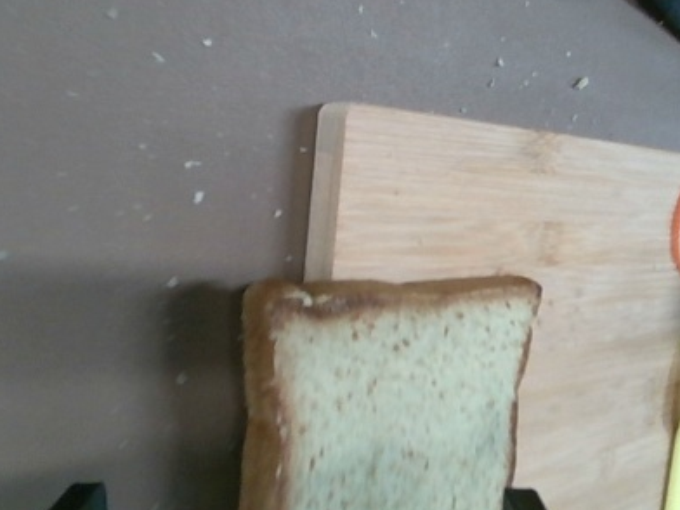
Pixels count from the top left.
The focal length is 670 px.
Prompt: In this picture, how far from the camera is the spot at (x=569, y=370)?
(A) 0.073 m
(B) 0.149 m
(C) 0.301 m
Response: (C)

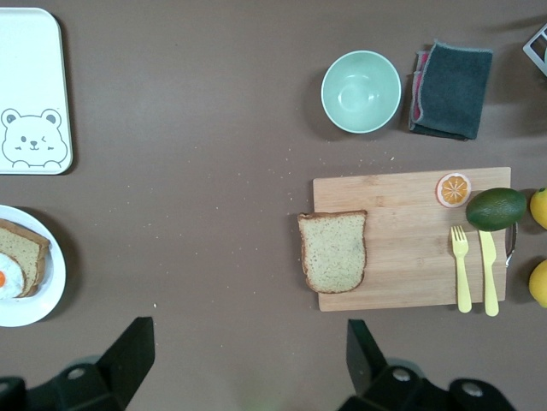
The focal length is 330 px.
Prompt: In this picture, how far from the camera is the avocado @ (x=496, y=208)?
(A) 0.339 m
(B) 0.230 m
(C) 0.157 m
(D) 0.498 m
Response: (D)

